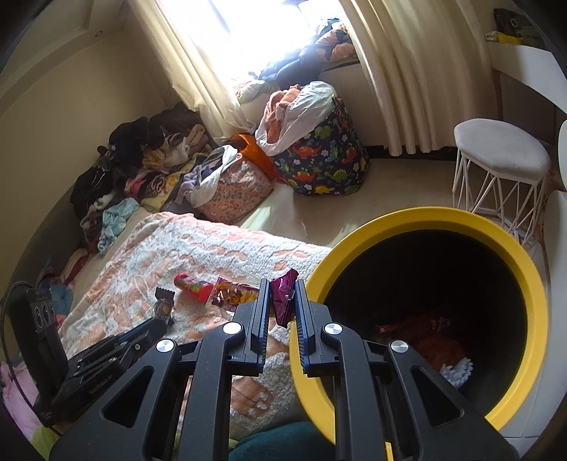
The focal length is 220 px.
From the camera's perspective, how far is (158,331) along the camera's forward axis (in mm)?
165

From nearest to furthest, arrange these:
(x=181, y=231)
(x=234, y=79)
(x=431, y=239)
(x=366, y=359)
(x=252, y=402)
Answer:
(x=366, y=359) < (x=252, y=402) < (x=431, y=239) < (x=181, y=231) < (x=234, y=79)

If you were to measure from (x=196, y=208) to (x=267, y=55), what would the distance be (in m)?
1.40

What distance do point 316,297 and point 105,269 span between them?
884 mm

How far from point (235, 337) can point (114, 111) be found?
280.6cm

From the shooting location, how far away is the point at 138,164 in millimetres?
1388

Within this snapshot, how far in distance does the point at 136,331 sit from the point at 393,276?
299 millimetres

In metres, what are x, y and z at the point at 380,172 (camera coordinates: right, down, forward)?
(0.585, -0.359, 1.172)

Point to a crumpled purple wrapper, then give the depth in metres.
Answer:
[281, 298], 0.115 metres

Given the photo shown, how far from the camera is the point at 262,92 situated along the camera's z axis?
1.38 m

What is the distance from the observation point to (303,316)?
89mm

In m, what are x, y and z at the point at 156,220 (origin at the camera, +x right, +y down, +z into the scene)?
(-0.455, -0.044, 0.699)

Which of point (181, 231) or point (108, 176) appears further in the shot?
point (108, 176)

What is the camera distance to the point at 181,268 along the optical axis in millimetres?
397

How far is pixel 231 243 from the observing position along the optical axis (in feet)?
1.29

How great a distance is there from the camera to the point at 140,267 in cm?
50.6

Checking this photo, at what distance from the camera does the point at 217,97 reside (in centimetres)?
137.7

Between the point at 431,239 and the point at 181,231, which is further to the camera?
the point at 181,231

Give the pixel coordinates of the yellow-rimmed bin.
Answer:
(524, 283)
